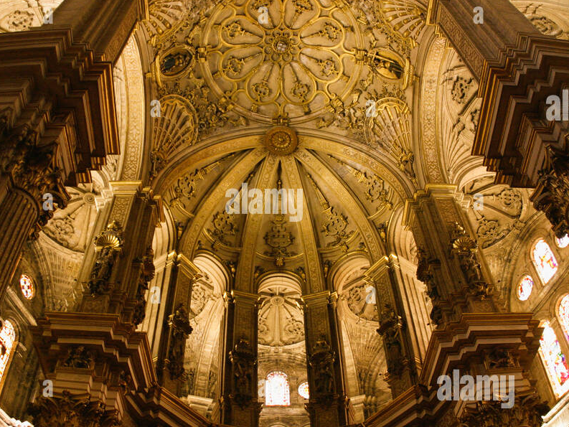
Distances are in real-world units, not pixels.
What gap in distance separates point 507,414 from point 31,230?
30.2ft

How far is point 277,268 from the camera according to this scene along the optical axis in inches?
850

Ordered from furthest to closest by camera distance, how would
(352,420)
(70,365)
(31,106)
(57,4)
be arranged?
(352,420)
(57,4)
(70,365)
(31,106)

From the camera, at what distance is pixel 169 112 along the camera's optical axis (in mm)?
19689

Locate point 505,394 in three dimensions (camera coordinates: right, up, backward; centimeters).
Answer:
(426, -350, -1303)

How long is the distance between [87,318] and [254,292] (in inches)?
308

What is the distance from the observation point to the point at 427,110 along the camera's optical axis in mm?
19400

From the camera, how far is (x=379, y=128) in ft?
67.4

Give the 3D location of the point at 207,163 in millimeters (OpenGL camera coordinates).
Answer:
(-2463, 1562, -21343)

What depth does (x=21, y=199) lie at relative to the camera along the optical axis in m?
8.63

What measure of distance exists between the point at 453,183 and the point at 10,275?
13.5m

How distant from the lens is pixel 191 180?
21.1 meters

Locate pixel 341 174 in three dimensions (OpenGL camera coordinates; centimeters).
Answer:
(185, 124, -2192)

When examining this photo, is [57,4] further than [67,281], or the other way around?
[67,281]

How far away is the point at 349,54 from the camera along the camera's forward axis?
20.3 metres

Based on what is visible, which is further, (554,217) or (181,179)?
(181,179)

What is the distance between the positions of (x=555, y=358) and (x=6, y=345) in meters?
14.3

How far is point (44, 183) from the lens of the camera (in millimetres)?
9219

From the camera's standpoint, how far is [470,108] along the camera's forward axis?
1890 cm

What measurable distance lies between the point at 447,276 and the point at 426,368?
7.25 ft

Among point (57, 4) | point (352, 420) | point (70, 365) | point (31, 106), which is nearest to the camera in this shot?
point (31, 106)

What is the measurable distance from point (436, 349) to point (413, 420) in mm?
1904

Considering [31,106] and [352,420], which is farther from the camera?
[352,420]
